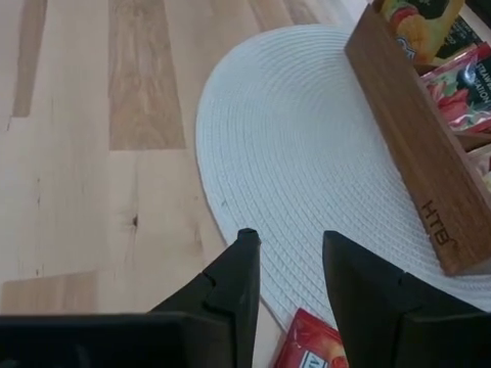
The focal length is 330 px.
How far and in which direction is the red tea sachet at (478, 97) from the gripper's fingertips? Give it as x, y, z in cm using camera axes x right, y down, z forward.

(14.9, -8.3, 13.3)

